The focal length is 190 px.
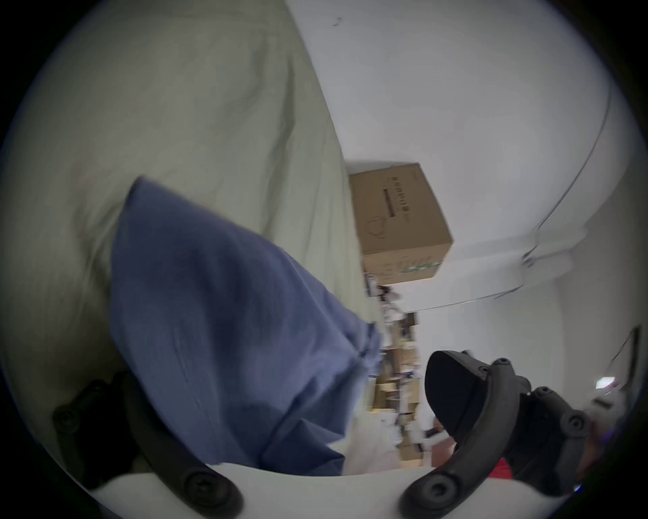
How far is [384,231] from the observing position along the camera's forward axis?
3.111 feet

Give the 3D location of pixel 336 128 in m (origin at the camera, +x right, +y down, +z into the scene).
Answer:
(0.067, -0.699, 0.859)

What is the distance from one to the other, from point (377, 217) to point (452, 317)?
310.9 cm

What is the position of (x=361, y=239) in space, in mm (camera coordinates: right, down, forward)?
(189, -110, 968)

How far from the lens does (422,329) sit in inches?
118.94

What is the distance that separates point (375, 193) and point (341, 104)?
537 millimetres

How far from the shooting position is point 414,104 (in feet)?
2.249

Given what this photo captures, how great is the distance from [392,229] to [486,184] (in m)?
1.100

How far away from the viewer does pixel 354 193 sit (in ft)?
3.624

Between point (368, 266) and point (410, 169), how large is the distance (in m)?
0.692

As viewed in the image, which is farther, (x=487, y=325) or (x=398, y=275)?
(x=487, y=325)

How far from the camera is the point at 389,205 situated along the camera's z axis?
100.2 centimetres

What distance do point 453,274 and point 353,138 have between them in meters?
2.766

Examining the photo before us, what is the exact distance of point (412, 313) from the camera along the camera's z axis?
10.153 feet

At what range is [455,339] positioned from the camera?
2.764 m

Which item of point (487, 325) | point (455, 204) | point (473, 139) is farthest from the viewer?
point (487, 325)

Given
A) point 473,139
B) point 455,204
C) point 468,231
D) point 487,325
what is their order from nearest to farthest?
1. point 473,139
2. point 455,204
3. point 468,231
4. point 487,325

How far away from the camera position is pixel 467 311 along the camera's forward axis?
9.430 feet

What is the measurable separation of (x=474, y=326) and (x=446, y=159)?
128.19 inches

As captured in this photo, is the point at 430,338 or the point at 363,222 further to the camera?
the point at 430,338

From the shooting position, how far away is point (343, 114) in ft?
2.577

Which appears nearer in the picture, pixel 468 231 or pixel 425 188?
pixel 425 188

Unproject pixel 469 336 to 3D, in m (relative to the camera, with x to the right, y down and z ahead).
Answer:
(2.693, 1.410, 2.699)
